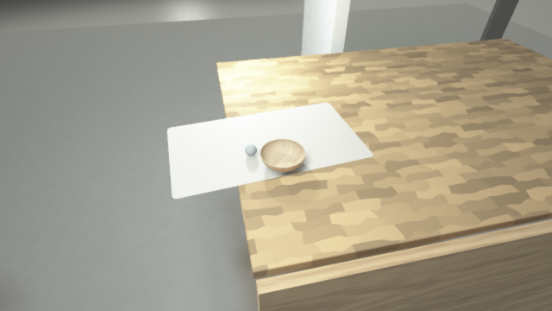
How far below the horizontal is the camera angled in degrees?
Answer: 40°.
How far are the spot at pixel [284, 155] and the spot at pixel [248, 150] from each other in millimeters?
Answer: 116 mm.
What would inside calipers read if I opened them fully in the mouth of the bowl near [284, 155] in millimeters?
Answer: 138 mm.
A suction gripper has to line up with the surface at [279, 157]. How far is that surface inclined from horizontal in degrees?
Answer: 2°.
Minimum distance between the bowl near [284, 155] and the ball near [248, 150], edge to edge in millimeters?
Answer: 23 mm.
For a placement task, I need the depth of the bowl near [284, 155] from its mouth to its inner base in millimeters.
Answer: 39 mm.
